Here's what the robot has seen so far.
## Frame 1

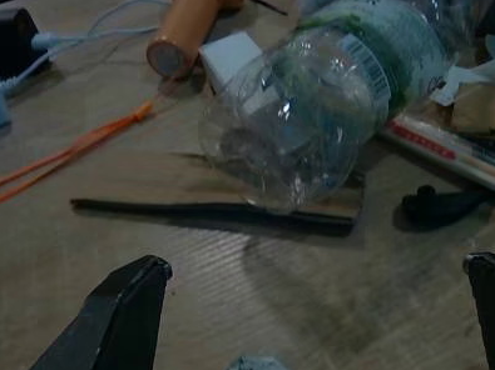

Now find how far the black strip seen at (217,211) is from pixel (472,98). 177 mm.
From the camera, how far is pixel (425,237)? 258 mm.
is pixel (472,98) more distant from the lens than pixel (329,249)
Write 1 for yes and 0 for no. 1
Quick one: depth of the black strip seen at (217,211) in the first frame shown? 292 mm.
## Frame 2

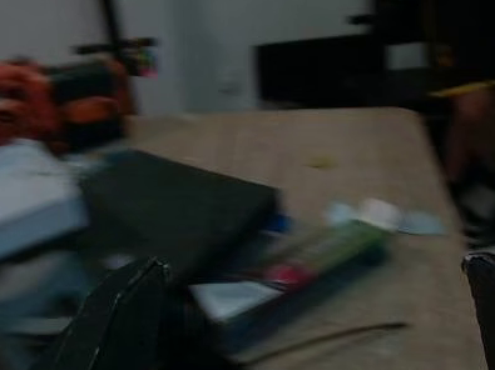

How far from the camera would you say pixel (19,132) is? 571 mm.
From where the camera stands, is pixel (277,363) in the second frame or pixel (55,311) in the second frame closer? Pixel (55,311) in the second frame.
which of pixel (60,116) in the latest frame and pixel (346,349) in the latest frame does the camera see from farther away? Pixel (60,116) in the latest frame.
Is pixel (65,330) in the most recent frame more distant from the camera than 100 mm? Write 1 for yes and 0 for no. 0
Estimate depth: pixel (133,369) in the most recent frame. 86 mm.
